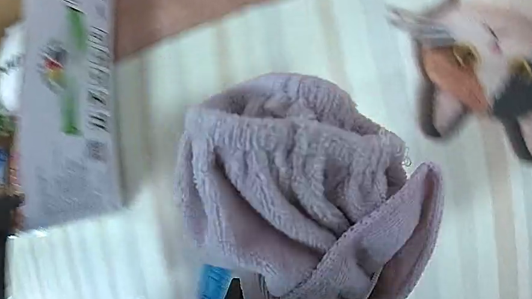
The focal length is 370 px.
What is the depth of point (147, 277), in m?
0.324
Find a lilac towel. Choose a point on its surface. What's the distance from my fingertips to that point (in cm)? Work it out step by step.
Where the fingertips would meet: at (308, 296), depth ~ 12.9 cm
Lilac towel: at (303, 189), depth ~ 8.1 cm
Ahead = object depth - fingertip depth = 8.1 - 12.9 = -4.8 cm
Right of the fingertips ~ -0.2 cm
Down from the fingertips ~ -3.7 cm
Total distance = sqrt(ahead**2 + right**2 + down**2) = sqrt((-4.8)**2 + (-0.2)**2 + (-3.7)**2) = 6.1 cm
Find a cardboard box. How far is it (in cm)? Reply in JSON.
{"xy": [68, 87], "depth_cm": 24.7}
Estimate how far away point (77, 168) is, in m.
0.255
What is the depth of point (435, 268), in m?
0.251
